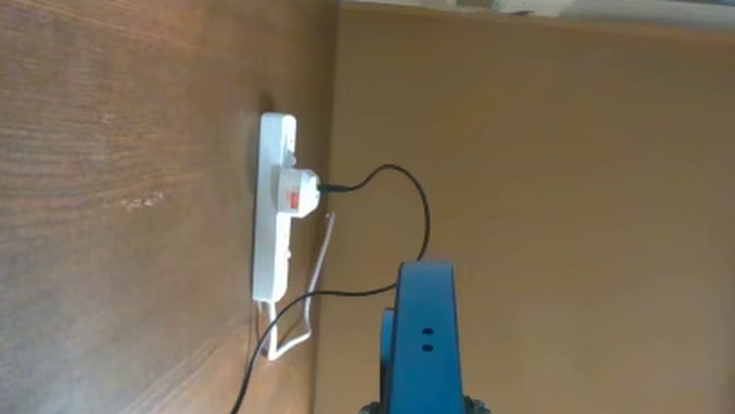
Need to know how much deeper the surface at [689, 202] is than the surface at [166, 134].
Approx. 20.3in

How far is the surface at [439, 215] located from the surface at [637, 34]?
Approx. 17.5in

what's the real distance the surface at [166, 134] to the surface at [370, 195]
Approx. 24.6in

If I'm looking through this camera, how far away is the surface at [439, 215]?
Approx. 39.8in

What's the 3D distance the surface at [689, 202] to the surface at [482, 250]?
Approx. 14.2in

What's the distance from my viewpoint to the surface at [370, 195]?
Approx. 40.5in

